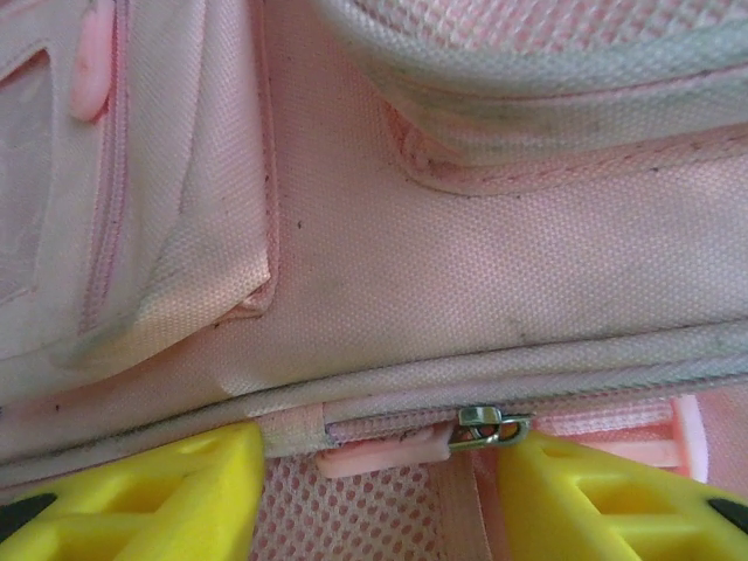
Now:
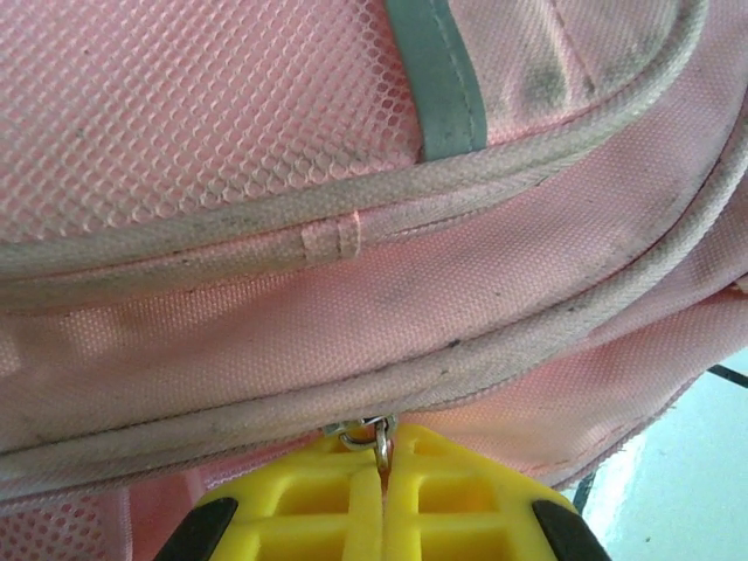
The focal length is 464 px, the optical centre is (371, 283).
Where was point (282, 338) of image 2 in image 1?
out of view
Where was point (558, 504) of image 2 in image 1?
on the gripper
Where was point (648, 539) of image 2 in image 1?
out of view
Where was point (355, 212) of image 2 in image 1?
out of view
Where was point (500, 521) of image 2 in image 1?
on the gripper
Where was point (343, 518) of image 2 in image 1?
on the gripper
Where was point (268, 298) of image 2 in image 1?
out of view
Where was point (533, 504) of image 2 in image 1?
on the gripper
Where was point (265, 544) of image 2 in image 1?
on the gripper
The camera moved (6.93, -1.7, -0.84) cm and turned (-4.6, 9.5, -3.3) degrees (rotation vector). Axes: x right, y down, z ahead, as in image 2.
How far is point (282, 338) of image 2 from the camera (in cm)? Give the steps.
Match in image 1: out of view, so can't triangulate
Depth by eye ≈ 6.6 cm
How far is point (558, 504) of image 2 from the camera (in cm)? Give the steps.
Match in image 1: it moves with the camera, so can't triangulate
Depth by eye ≈ 6.5 cm
